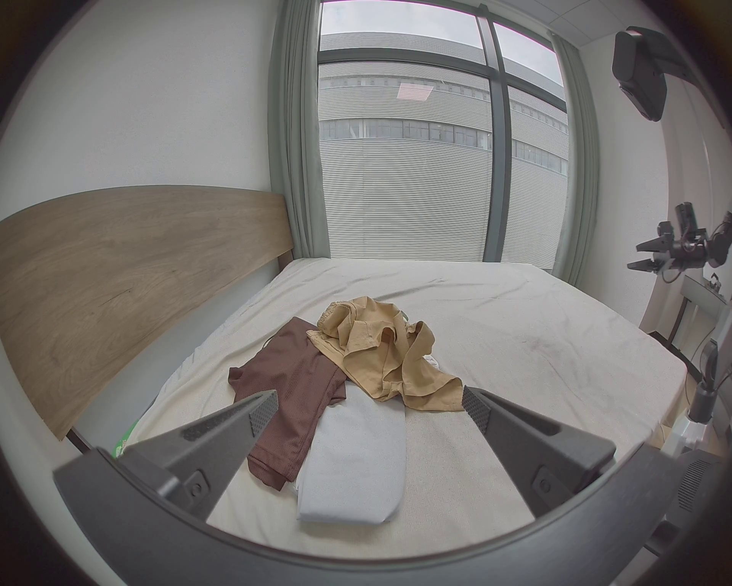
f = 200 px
does the surface at (x=378, y=235) exceed 1 m in distance from the camera
(yes/no)
Answer:
Yes.
Give me the difference in range between the surface at (x=366, y=140) and the surface at (x=296, y=433), the first being farther. Use m.
Answer:
0.96 m.
Which of these two is further from the camera: the surface at (x=457, y=189), the surface at (x=286, y=285)?
Answer:
The surface at (x=457, y=189).
The surface at (x=485, y=218) to the surface at (x=296, y=433), how far (m)?
Answer:
1.82 m.
From the camera, how far is the surface at (x=485, y=218) (m)?
Answer:
1.43 m.
